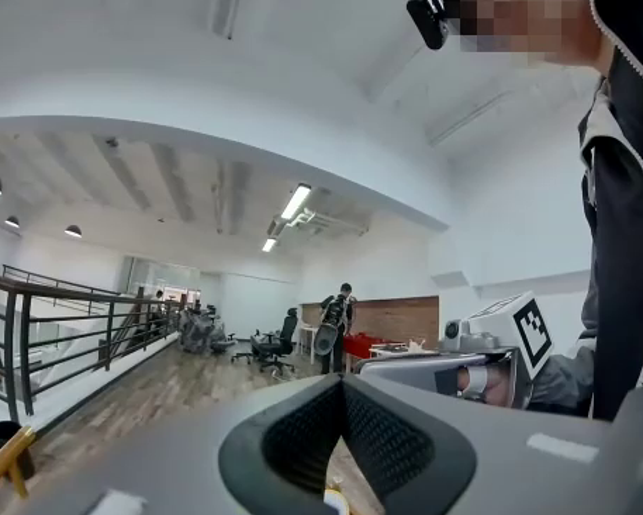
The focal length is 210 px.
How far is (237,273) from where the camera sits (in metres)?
5.766

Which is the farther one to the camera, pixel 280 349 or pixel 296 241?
pixel 296 241

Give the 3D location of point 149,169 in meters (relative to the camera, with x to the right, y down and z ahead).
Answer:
(-3.638, -1.899, 3.698)

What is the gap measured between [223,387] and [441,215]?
3.344 meters

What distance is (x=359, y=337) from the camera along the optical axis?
130.42 inches

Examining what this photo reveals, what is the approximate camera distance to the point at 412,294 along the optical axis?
8.846ft

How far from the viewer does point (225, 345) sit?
13.940 feet

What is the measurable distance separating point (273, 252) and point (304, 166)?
472.6 cm

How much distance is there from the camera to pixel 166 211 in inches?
219.50

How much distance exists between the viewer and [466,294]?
1926 millimetres

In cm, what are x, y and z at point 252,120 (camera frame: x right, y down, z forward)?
(-49.9, -98.3, 135.7)

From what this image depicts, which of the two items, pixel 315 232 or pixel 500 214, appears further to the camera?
pixel 315 232

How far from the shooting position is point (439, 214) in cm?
196.6

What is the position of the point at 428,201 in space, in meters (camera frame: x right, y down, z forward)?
(1.054, -0.567, 1.933)

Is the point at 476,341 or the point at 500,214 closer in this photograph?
the point at 476,341

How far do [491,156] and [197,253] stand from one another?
6722 mm

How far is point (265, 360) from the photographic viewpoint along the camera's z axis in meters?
3.973

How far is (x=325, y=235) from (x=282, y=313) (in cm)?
244.8

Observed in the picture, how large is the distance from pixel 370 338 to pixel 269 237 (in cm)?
317.5

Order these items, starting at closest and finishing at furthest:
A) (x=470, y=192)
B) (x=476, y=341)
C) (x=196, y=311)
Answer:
(x=476, y=341)
(x=470, y=192)
(x=196, y=311)

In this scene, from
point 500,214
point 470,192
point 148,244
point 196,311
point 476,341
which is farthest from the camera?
point 148,244

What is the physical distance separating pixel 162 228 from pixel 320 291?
195.35 inches

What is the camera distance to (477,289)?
73.09 inches
